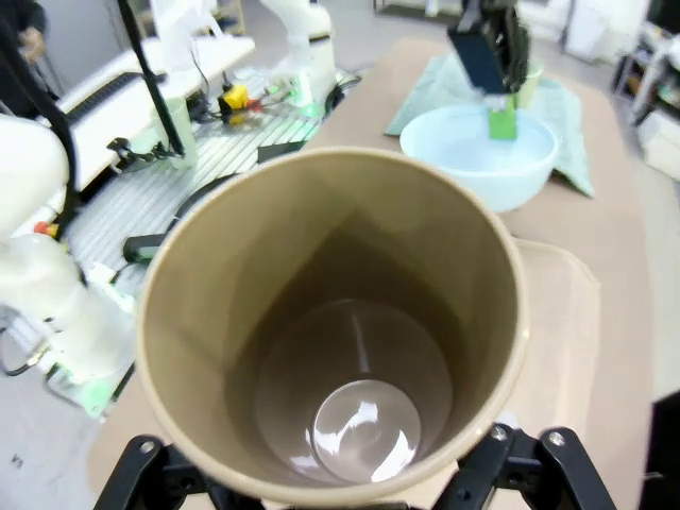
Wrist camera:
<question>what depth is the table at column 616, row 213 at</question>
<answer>53.0 cm.</answer>
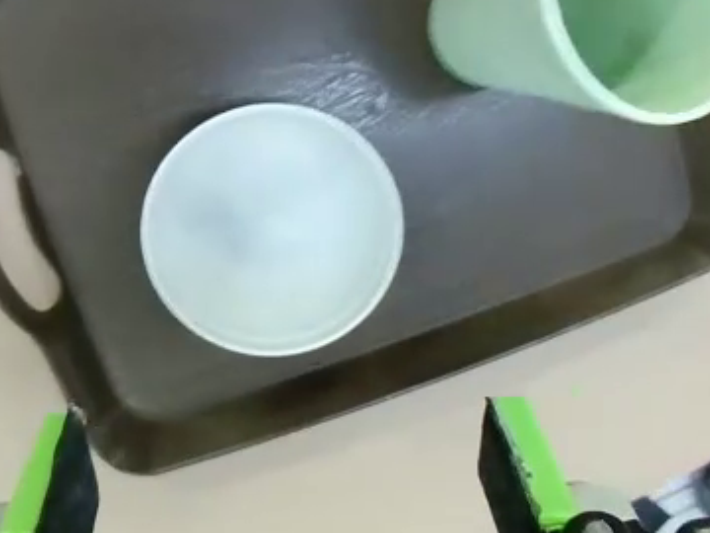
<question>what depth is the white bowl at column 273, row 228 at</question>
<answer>35.8 cm.</answer>
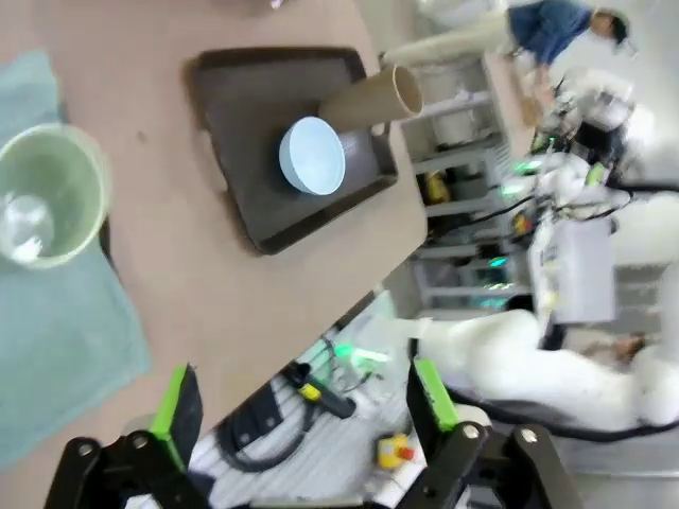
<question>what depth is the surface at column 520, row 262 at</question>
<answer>273.4 cm.</answer>
